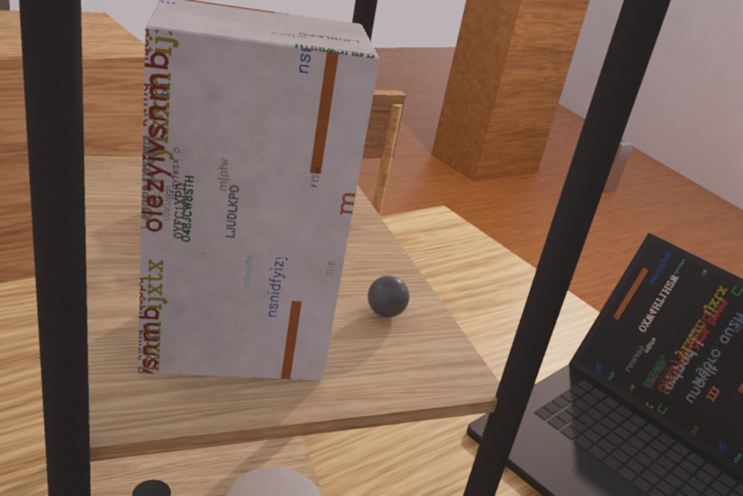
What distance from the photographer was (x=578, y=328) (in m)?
1.081

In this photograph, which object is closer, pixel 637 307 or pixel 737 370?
pixel 737 370

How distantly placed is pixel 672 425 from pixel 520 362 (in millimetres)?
610

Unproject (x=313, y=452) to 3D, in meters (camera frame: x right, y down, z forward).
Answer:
(-0.061, 0.216, 0.776)

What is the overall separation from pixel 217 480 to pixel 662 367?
1.818 ft

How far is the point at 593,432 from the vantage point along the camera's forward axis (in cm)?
86.1

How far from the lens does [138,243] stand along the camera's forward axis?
47.2 centimetres

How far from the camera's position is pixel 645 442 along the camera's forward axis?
33.95 inches

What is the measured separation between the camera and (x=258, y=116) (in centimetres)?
30.8

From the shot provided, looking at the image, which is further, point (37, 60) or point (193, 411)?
point (193, 411)

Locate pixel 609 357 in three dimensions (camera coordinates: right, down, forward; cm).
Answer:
(30.8, 14.2, 95.0)

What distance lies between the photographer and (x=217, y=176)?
319mm

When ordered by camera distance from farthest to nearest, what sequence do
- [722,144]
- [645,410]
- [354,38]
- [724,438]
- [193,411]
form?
[722,144] → [645,410] → [724,438] → [193,411] → [354,38]

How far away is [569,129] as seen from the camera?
186.64 inches

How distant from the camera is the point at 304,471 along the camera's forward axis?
0.740 metres

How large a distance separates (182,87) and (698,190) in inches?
169.61

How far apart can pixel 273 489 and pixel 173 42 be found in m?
0.356
